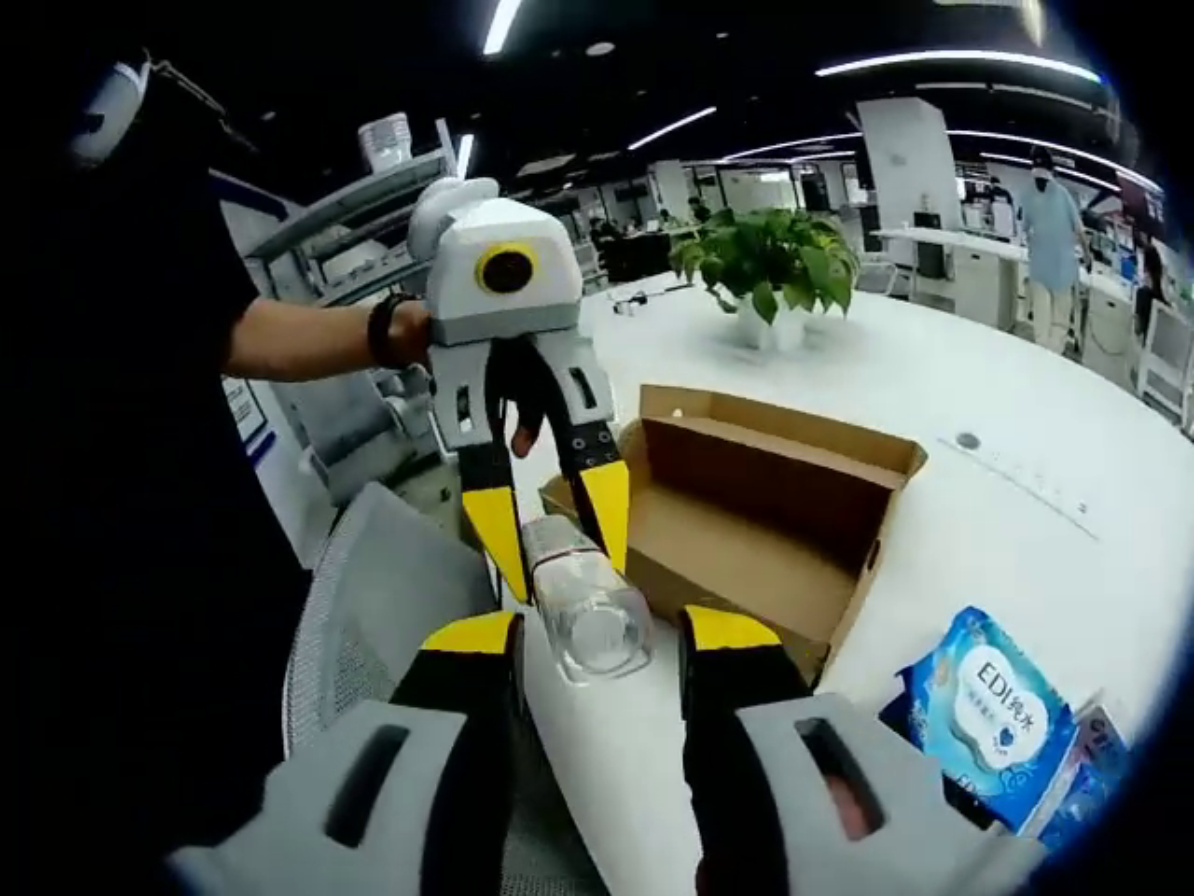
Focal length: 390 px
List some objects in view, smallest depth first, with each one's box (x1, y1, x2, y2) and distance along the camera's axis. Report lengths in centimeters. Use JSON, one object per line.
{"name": "gray mesh chair", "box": [282, 483, 606, 896], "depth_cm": 30.2}
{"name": "open cardboard box", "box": [619, 385, 927, 683], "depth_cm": 36.5}
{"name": "green potted plant", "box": [670, 209, 858, 347], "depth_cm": 60.1}

